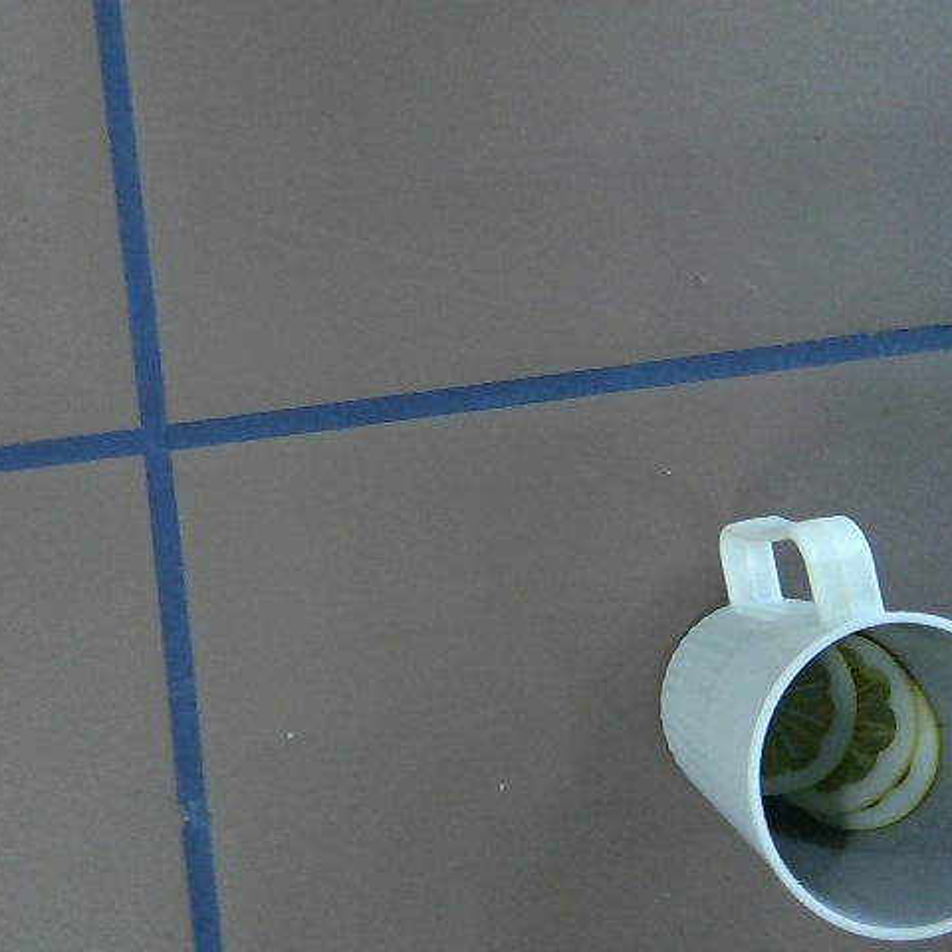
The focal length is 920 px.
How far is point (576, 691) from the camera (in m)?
0.34
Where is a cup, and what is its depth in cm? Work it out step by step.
Location: (919, 877)
Opposite edges: (750, 845), (945, 620)
Apparent span = sqrt((945 - 750)^2 + (845 - 620)^2) = 298 px
Actual span: about 8.3 cm
Distance from the camera = focal length * actual span / apparent span = 920 * 8.3 / 298 = 25.6 cm
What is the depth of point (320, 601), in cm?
33.9
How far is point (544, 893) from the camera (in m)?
0.34
